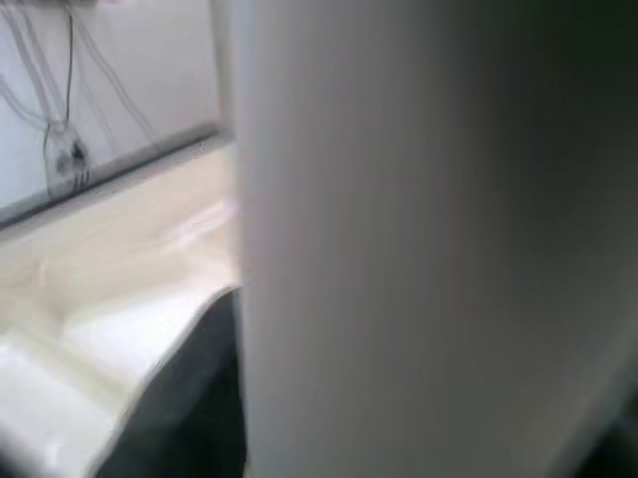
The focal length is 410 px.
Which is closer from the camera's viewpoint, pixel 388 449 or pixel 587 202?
pixel 587 202

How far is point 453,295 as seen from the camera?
0.05 meters

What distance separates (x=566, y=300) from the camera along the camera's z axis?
0.05 m

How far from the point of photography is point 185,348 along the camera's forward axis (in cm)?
7.0

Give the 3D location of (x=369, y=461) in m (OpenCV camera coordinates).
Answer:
(0.008, 0.036, 0.063)

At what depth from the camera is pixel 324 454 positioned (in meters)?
0.06

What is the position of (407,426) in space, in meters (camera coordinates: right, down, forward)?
(0.013, 0.029, 0.059)

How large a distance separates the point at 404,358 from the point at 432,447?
0.02 meters

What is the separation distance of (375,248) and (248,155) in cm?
1.9

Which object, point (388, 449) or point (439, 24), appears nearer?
point (439, 24)

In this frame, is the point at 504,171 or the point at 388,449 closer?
the point at 504,171

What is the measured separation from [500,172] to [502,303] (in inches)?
0.63

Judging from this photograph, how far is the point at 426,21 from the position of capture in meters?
0.04

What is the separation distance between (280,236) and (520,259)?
0.03 metres

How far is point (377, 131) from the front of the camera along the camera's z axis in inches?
1.69

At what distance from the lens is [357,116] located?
0.04m

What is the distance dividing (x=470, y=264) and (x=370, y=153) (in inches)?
0.67

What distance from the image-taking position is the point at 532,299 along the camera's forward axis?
46 mm

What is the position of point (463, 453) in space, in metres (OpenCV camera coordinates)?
(0.022, 0.034, 0.061)

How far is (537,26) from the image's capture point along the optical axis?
0.04 m
